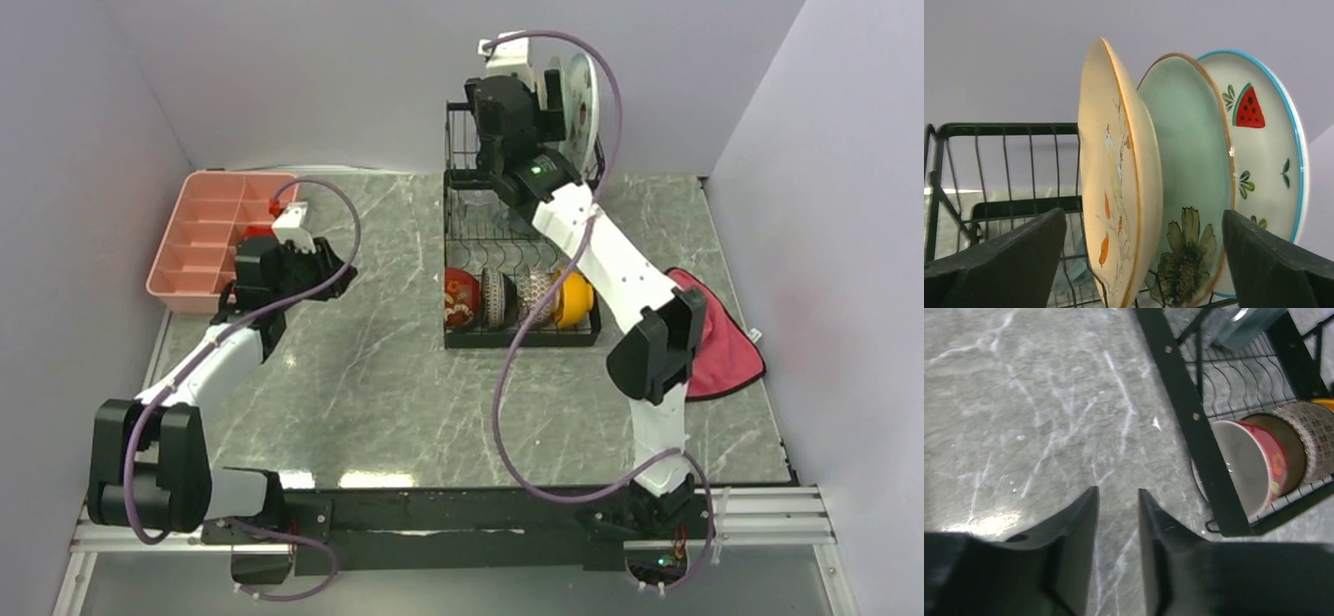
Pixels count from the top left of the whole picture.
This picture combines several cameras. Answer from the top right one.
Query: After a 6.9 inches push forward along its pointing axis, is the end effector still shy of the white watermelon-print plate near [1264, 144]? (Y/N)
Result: N
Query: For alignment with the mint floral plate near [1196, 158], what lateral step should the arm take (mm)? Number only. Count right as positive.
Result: +35
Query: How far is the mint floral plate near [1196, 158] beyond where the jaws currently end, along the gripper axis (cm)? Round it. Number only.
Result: 6
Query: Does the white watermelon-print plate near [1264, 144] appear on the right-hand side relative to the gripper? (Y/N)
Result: Y
